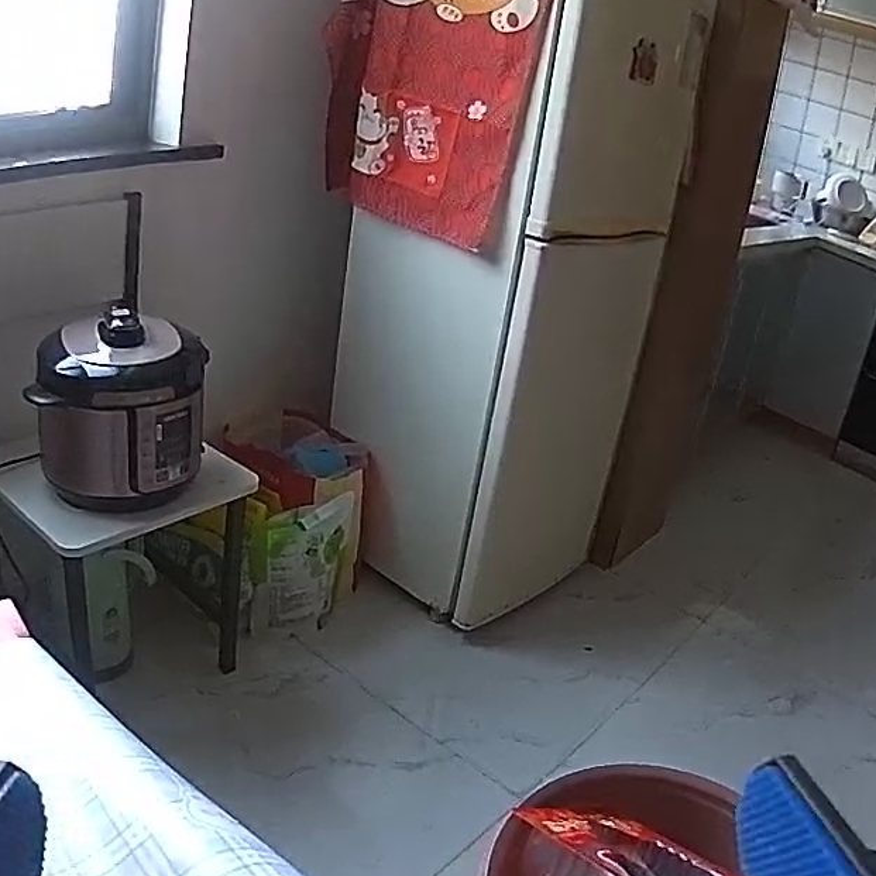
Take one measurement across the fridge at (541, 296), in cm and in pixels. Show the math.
Physical span ≈ 64.2 cm
Opposite edges: (351, 251), (647, 322)
Span in the image = √((647 - 351)² + (322 - 251)²) = 304 px
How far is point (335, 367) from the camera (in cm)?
203.7
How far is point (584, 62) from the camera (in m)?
1.263
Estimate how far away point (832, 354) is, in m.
2.910
